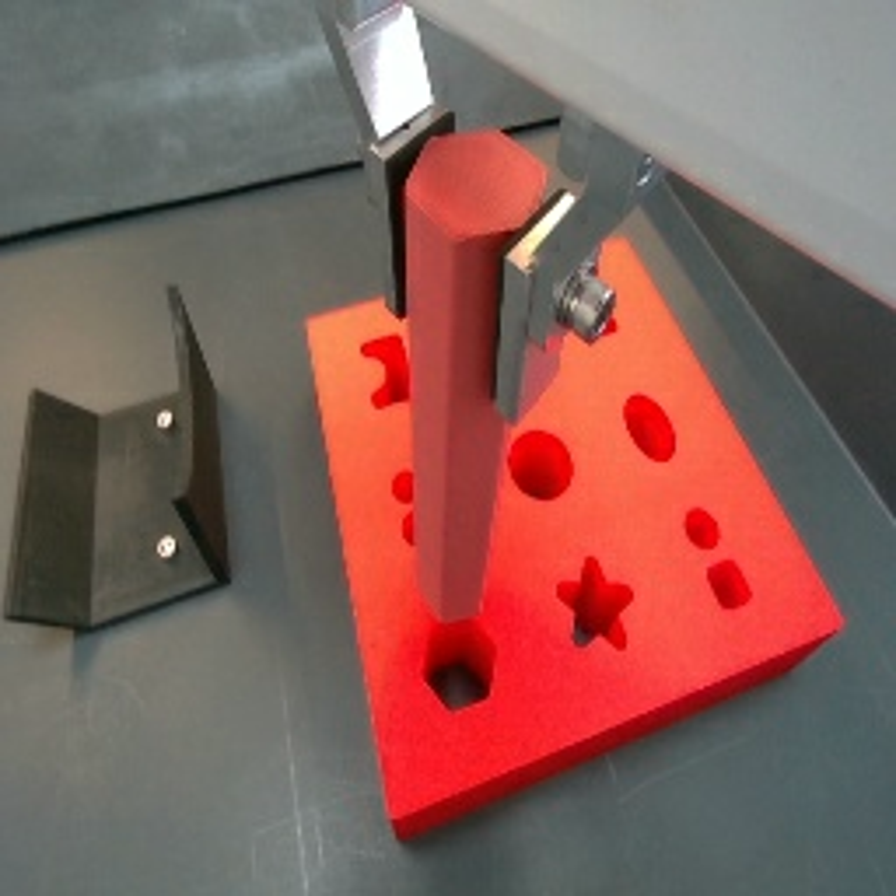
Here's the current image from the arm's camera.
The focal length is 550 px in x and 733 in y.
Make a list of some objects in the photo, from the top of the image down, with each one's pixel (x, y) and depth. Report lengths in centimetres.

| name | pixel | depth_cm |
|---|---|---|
| black bracket | [120, 512] | 33.7 |
| red block with holes | [645, 572] | 27.5 |

